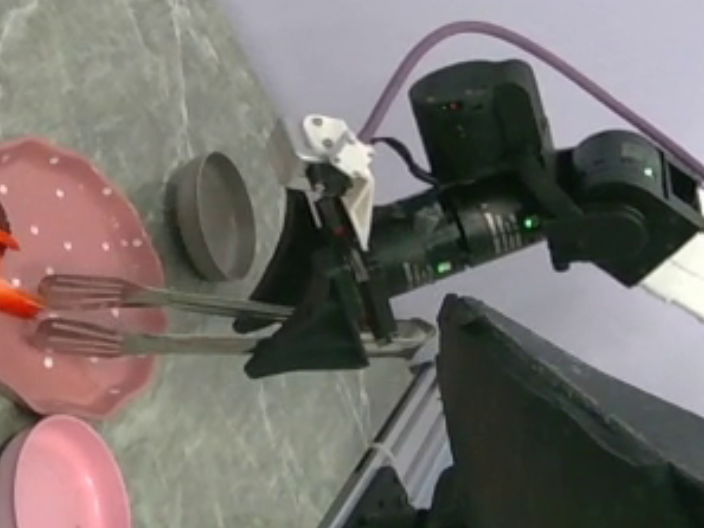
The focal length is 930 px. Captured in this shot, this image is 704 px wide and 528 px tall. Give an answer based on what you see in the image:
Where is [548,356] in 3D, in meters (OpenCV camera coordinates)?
(0.023, 0.011, 0.117)

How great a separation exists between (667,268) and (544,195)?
0.262 feet

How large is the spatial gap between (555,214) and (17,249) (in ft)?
1.098

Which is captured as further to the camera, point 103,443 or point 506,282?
point 506,282

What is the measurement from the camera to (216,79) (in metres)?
0.891

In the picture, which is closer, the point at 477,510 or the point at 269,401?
the point at 477,510

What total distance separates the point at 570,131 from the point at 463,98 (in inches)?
16.64

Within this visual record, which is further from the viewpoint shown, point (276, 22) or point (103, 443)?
point (276, 22)

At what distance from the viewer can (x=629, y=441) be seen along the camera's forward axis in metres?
0.092

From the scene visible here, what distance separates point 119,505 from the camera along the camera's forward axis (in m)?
0.582

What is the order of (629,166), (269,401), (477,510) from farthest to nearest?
(269,401)
(629,166)
(477,510)

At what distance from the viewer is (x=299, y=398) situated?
0.829m

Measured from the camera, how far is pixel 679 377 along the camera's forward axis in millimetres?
983

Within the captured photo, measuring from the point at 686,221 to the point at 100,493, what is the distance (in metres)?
0.382

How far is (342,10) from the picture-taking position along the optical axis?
3.146 ft

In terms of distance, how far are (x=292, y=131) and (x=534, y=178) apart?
14.3 cm

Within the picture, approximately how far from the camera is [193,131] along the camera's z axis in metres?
0.824

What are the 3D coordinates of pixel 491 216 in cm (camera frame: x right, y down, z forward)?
(8.1, -2.9, 57.0)

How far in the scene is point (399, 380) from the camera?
100.3 cm

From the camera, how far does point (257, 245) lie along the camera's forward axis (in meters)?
0.846

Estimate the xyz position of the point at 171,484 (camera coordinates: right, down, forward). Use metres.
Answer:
(-0.128, 0.155, 0.655)

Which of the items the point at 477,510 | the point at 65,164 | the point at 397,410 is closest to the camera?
the point at 477,510
